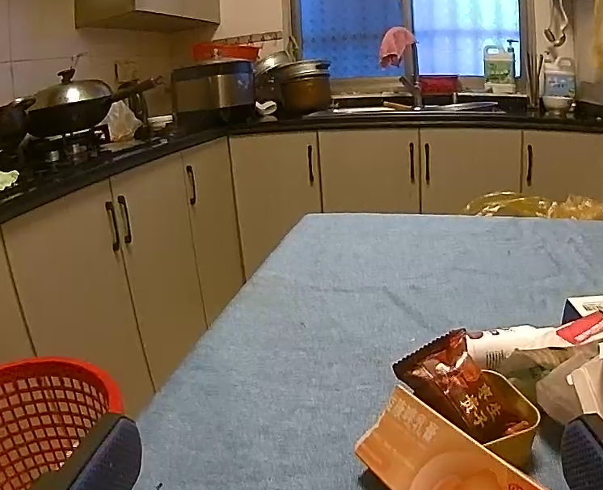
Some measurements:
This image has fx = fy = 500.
**Out of the point at (571, 31) and the point at (327, 222), which is closer in? Tell me briefly.**
The point at (327, 222), by the look of it.

**In this picture, how far from the camera is the point at (228, 54)? Tell me briefly.**
Somewhere near 1.97 m.

**The point at (115, 138) — depth? Tell me briefly.**
Approximately 1.76 m.

**Please estimate how far the point at (286, 123) lies from the point at (327, 222). Tell me briefly.**
Estimated: 1.20 m.

**How far apart, point to point, are the point at (496, 171) and the point at (571, 31)? Tell me briefly.**
~0.78 m

**How far is the point at (115, 138) located from the point at (228, 54)? Tell me briefly.**
Somewhere around 0.60 m.

**How far is the point at (286, 123) from me, looking through this camera? Tell me briefly.**
I'd estimate 1.84 m.

